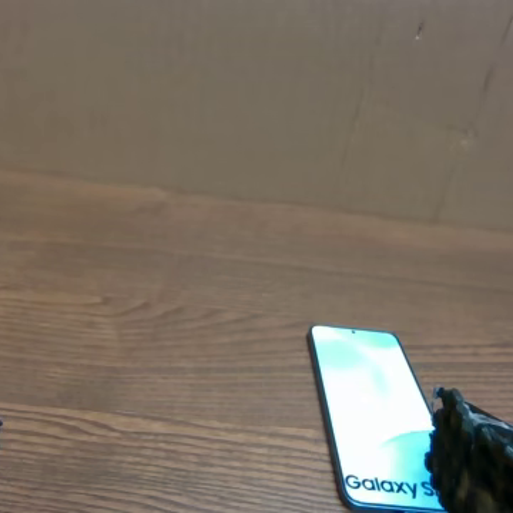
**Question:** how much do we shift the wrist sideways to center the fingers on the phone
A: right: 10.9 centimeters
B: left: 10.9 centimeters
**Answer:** A

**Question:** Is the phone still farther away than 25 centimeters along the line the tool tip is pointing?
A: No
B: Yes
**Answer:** A

